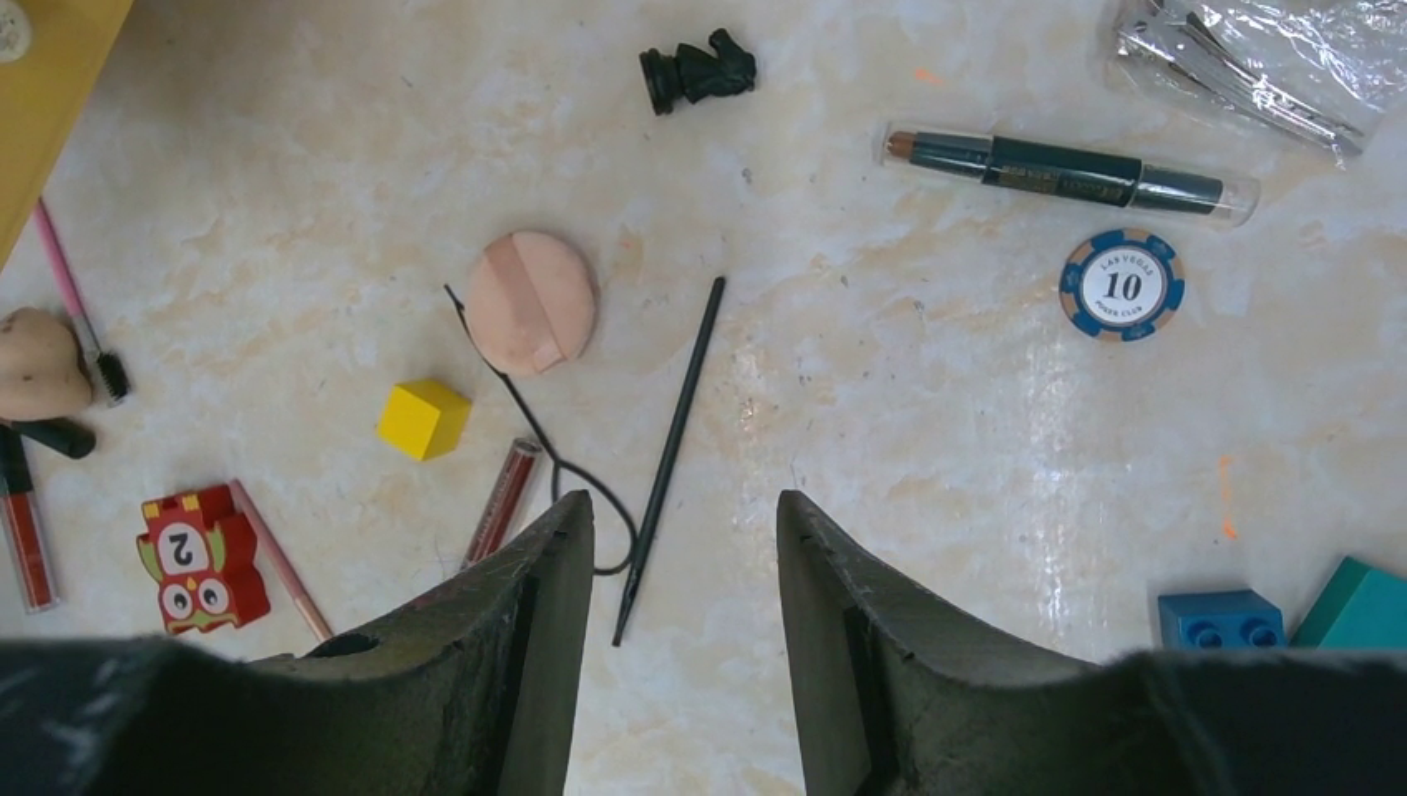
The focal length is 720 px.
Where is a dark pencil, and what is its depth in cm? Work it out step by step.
Location: (1071, 171)
Endpoints: (886, 142), (1226, 199)
Size in pixels = √((1226 - 886)² + (199 - 142)²) = 345 px
Real size ≈ 11.3 cm
Depth = focal length × real size / size in pixels = 720 × 11.3 / 345 = 23.6 cm
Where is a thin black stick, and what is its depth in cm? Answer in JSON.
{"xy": [672, 431], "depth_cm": 29.9}
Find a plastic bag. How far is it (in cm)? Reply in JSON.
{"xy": [1261, 50], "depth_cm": 23.4}
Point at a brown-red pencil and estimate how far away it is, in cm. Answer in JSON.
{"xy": [501, 498], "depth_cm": 31.3}
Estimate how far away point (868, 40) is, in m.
0.266
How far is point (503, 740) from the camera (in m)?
0.077
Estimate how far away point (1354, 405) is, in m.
0.244
